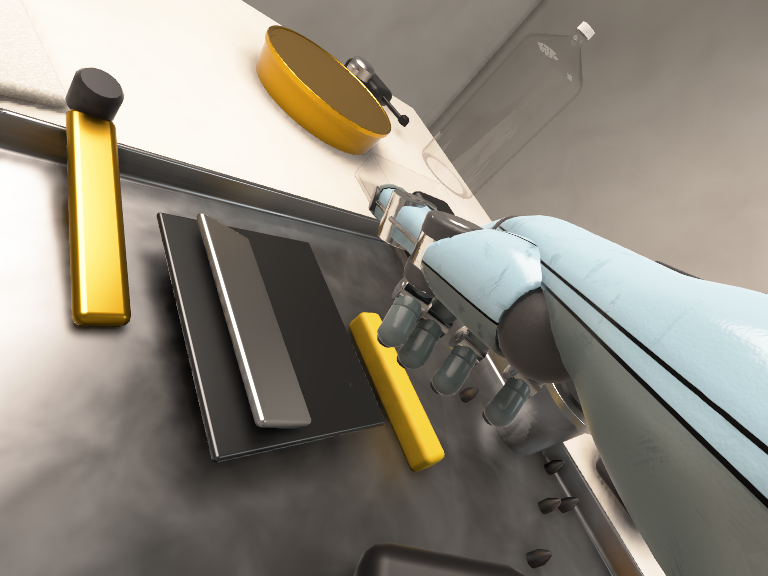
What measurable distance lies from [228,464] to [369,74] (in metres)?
0.938

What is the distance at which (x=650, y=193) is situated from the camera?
6.695 feet

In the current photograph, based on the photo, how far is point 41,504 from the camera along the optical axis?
0.218 m

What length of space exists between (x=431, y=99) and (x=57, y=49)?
257.4cm

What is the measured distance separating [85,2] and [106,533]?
598 mm

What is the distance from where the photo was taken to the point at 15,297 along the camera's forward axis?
26.8 cm

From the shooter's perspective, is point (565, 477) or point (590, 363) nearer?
point (590, 363)

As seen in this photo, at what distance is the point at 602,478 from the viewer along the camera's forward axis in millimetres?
634

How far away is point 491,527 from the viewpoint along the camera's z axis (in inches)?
16.47

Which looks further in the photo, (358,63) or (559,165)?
(559,165)

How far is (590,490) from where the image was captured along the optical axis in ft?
1.732

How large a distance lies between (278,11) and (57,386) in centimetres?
216.7

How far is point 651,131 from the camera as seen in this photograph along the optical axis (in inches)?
81.09

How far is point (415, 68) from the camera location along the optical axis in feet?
8.253

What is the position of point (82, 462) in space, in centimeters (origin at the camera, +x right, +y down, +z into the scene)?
(-16.4, 9.5, 23.9)

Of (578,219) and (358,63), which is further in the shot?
(578,219)

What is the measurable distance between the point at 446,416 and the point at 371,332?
0.132 metres

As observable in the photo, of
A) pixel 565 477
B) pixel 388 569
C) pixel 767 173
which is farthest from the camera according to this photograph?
pixel 767 173

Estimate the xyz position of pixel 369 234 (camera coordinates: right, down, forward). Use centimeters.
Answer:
(-2.0, -7.5, 61.6)

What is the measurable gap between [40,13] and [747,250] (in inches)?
89.61

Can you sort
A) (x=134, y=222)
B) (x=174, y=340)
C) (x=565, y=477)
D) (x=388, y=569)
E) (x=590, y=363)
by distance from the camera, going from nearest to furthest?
1. (x=590, y=363)
2. (x=388, y=569)
3. (x=174, y=340)
4. (x=134, y=222)
5. (x=565, y=477)

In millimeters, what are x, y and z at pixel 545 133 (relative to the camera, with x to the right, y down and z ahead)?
(885, -846, 2404)

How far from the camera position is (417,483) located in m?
0.391
